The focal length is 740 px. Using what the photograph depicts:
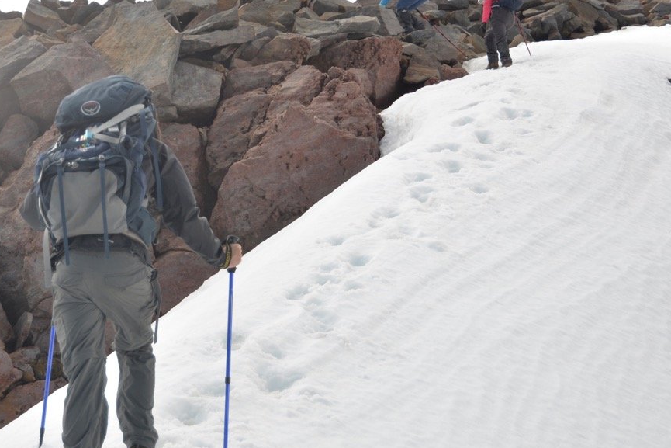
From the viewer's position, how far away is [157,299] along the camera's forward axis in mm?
4937

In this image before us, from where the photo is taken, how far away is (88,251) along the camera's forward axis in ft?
14.8

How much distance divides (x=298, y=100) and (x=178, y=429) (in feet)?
27.7

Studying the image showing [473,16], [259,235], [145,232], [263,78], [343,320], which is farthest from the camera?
[473,16]

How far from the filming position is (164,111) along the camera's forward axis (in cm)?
1281

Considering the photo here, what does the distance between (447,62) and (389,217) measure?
902cm

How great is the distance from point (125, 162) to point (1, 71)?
9783mm

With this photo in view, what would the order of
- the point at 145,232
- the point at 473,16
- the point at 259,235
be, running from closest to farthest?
the point at 145,232 → the point at 259,235 → the point at 473,16

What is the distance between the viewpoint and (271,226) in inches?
449

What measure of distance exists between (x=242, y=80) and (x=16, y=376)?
7.09 m

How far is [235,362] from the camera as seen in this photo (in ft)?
21.7

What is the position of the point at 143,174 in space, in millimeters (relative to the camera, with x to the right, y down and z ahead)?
(-1259, -326, 4714)

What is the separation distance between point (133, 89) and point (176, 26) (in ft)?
44.2

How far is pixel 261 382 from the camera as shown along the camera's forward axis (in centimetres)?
647

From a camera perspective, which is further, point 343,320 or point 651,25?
point 651,25

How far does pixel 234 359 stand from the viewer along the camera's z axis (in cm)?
669

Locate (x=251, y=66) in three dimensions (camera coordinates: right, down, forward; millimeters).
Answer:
(-1673, -3161, 14525)

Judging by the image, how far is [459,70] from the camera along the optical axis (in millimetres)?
16430

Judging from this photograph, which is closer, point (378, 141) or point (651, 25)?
point (378, 141)

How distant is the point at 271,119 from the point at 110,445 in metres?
7.94

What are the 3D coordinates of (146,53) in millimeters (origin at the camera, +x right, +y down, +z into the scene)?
(-3633, -3309, 13740)

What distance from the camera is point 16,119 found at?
12555mm
